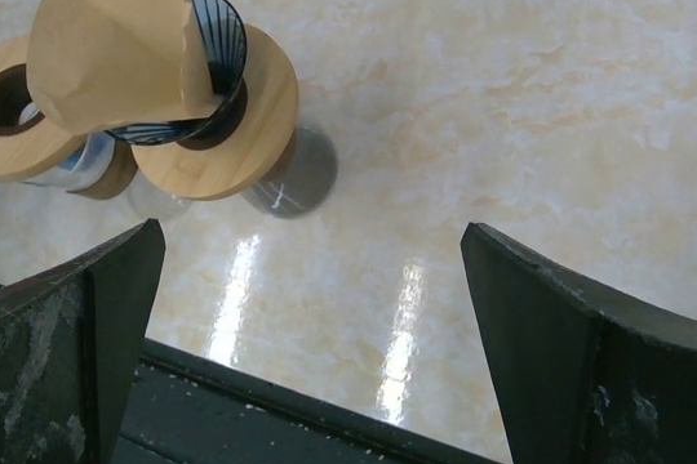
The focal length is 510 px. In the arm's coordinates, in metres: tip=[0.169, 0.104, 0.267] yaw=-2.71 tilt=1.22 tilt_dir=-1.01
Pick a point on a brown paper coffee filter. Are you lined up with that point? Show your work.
Brown paper coffee filter: at (116, 50)
Going straight down, the gripper lands at: (433, 296)
Gap right in the image ≈ -0.104 m
Gap up in the image ≈ 0.094 m
Image right, in the arm's axes = (cos(yaw), sin(yaw)) = (cos(-2.71), sin(-2.71)) = (-0.908, -0.418)
Image up, in the arm's axes = (-sin(yaw), cos(yaw)) = (0.418, -0.908)
Move = gap right × image right + gap up × image up = -0.104 × (-0.908, -0.418) + 0.094 × (0.418, -0.908) = (0.134, -0.042) m
Goal = tip + move = (0.169, 0.104) + (0.134, -0.042) = (0.303, 0.062) m
Distance to move = √(0.134² + (-0.042)²) = 0.140 m
Lined up (within 0.02 m)? 0.140 ≥ 0.02, so no
